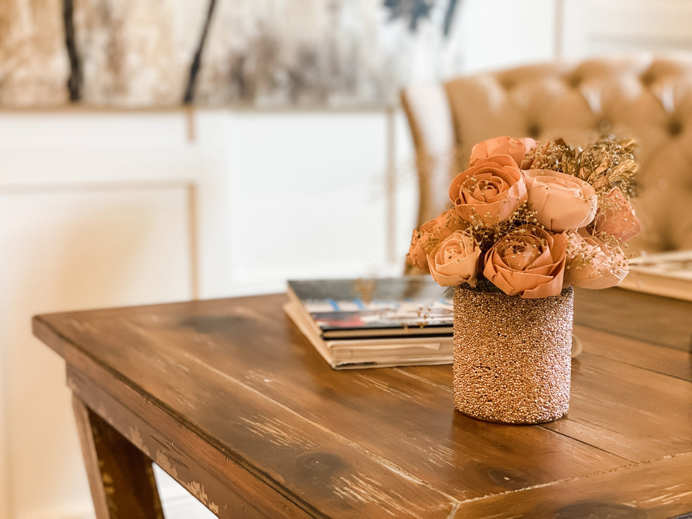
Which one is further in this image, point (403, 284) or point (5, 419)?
point (5, 419)

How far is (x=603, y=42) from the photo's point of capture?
2561 millimetres

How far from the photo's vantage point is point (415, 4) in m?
2.18

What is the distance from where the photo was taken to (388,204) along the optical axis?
2.32 m

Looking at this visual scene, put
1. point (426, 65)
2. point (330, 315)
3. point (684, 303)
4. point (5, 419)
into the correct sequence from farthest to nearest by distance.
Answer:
point (426, 65)
point (5, 419)
point (684, 303)
point (330, 315)

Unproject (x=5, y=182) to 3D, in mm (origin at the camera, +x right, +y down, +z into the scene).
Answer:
(-776, -177, 1810)

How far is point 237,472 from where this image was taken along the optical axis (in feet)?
2.11

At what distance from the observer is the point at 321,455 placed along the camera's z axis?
639 millimetres

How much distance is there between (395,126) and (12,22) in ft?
3.41

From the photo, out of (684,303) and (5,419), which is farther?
(5,419)

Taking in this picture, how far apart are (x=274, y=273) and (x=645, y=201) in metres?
0.97

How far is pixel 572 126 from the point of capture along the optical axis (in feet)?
6.36

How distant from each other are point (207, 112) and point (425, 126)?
555 mm

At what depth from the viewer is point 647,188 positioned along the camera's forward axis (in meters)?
1.91

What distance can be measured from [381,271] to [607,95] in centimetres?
78

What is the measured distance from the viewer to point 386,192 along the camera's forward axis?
2264mm

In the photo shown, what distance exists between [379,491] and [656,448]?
0.25 metres

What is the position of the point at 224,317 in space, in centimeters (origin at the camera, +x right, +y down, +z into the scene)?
(-18, 9, 117)

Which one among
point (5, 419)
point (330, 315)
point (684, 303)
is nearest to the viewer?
point (330, 315)

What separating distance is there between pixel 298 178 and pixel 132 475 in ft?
3.77

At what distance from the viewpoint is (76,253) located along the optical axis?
6.32 ft

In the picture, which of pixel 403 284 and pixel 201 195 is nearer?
pixel 403 284

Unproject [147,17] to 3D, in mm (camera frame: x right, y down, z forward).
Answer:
(-468, -572, 1872)
